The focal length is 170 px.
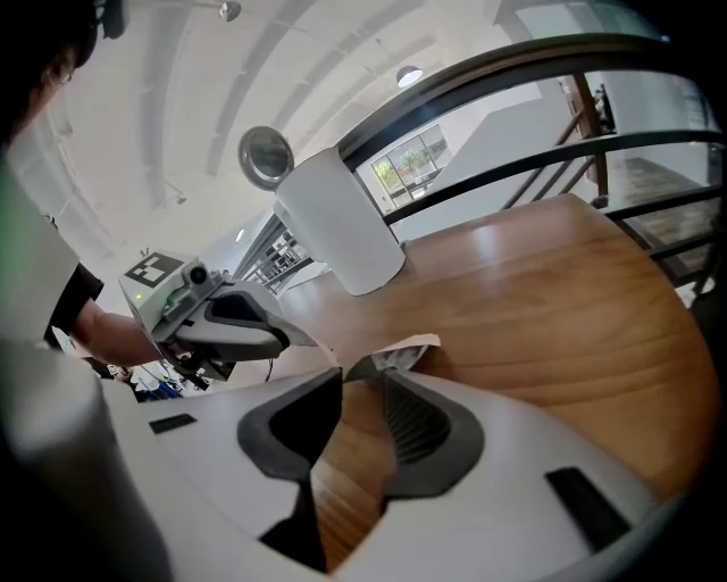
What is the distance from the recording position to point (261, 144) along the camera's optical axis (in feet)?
0.767

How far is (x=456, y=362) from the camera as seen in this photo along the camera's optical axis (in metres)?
0.137

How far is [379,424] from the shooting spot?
12.9 cm

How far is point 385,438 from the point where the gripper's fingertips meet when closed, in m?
0.082

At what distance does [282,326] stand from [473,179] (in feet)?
1.457

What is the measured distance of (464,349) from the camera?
0.462ft

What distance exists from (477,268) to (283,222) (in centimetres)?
37.9

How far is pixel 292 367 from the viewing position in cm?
26.9

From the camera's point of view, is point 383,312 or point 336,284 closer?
point 383,312

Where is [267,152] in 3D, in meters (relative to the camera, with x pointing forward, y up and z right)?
(0.250, 0.252, -0.184)

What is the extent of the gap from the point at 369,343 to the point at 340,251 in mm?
153

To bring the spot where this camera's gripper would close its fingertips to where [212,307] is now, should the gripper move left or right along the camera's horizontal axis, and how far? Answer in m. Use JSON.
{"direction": "left", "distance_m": 0.139}

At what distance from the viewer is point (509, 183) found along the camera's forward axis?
1.206 metres

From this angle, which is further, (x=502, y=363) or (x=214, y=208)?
(x=214, y=208)

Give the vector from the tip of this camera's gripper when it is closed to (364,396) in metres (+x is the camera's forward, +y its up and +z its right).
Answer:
(0.056, -0.064, 0.007)

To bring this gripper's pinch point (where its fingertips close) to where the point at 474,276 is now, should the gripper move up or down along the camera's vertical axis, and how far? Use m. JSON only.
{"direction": "up", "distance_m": 0.064}

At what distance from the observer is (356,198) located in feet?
0.836

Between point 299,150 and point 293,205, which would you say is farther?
point 299,150

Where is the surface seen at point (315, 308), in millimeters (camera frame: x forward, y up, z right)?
(412, -57, -122)

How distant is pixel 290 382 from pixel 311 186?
247 millimetres

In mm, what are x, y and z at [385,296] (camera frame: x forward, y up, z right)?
(279, -17, 35)

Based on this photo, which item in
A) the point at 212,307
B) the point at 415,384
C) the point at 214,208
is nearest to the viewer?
the point at 415,384

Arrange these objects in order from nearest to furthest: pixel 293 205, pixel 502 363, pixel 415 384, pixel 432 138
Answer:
pixel 415 384 → pixel 502 363 → pixel 293 205 → pixel 432 138

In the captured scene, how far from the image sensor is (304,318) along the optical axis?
0.404 metres

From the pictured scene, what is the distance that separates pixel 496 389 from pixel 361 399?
0.128 m

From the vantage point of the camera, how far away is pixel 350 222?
257 mm

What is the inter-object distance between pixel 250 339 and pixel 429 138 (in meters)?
6.400
